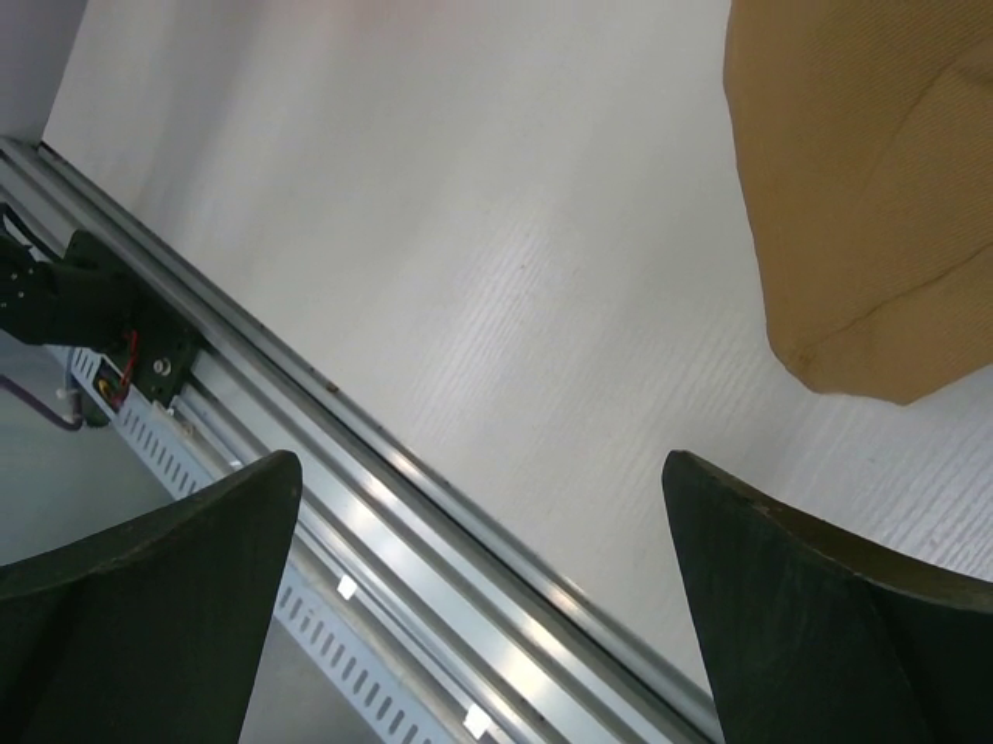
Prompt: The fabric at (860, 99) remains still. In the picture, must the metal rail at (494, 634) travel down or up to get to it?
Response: Up.

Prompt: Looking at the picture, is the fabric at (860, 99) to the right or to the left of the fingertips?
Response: Right.

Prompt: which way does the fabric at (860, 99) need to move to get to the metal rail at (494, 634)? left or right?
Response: Left.

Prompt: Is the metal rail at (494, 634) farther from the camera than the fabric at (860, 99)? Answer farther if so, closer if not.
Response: Farther.

